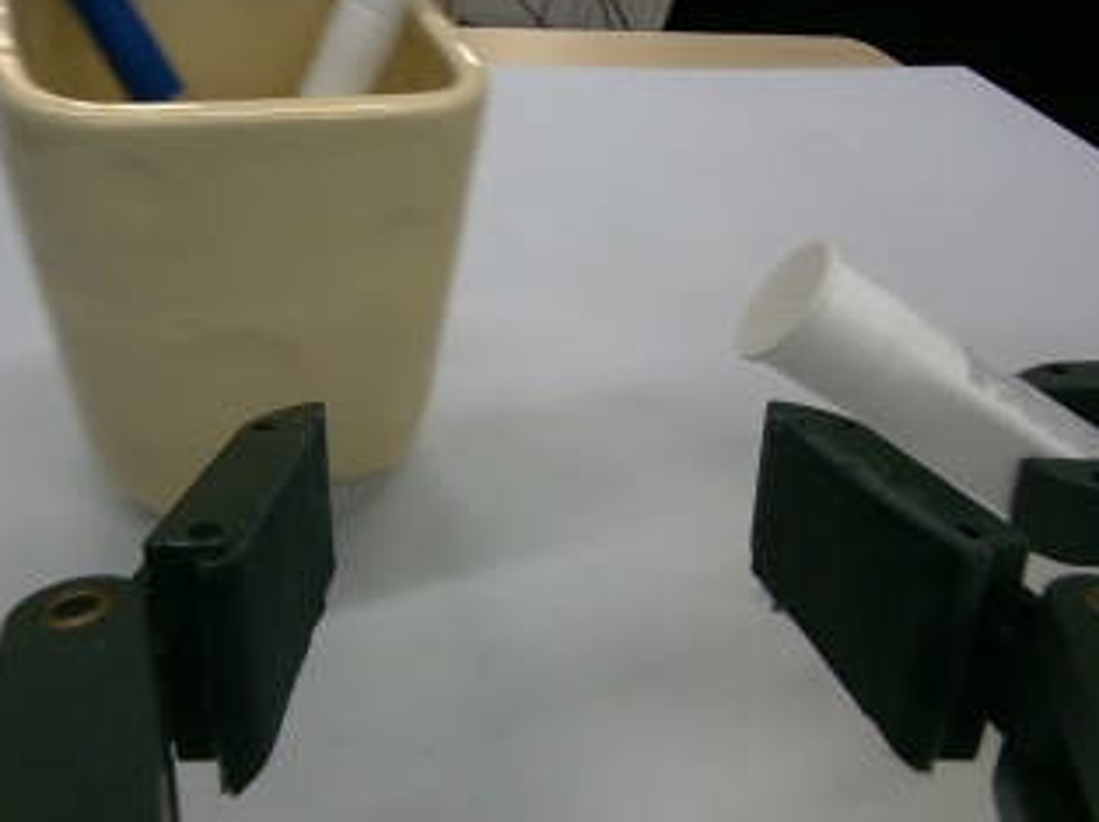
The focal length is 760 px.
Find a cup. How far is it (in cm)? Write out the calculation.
Location: (229, 246)
Endpoints: (29, 248), (456, 248)
Apparent size = 456 - 29 = 427 px
Physical size ≈ 7.8 cm
Depth = focal length × physical size / apparent size = 760 × 7.8 / 427 = 13.9 cm
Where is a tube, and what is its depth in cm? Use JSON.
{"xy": [876, 358], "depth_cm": 14.2}
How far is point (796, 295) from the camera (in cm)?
14.6
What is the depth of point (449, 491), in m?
0.216
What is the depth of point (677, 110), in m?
0.419
